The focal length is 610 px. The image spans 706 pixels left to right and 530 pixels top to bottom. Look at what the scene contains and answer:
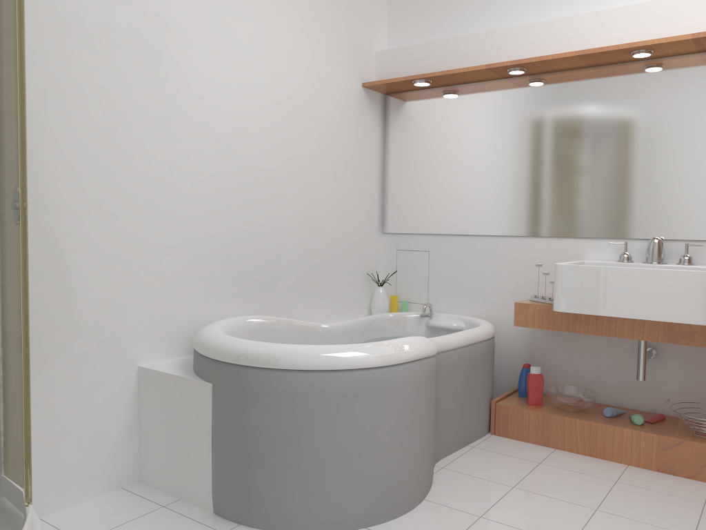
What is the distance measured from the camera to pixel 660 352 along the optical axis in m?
3.05

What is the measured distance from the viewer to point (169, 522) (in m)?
2.21

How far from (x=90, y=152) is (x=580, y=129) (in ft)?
7.86

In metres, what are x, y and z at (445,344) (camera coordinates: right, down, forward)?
(0.43, 0.37, 2.84)

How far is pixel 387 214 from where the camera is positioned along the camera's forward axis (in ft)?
13.0

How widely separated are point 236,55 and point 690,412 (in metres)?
2.78

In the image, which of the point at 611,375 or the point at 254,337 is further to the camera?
the point at 611,375

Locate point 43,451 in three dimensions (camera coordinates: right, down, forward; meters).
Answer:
(-1.12, 0.68, 2.22)

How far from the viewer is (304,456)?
2124 mm

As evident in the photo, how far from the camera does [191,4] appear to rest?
2.65m

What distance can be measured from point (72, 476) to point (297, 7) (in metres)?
2.45

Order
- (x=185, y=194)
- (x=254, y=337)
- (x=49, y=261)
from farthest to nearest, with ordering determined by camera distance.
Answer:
(x=254, y=337), (x=185, y=194), (x=49, y=261)

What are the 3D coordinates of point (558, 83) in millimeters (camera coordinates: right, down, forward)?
(1102, -976, 3285)

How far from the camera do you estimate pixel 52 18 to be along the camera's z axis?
216 centimetres

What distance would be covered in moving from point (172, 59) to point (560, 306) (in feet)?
6.63

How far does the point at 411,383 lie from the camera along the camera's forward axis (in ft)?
7.50

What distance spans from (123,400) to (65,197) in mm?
839

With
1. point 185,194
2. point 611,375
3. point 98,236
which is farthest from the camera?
point 611,375

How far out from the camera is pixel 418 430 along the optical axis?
2.35 metres

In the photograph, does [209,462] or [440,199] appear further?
[440,199]

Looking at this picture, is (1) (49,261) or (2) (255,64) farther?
(2) (255,64)

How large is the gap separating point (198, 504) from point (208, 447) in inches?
9.5

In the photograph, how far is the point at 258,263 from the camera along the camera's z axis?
121 inches
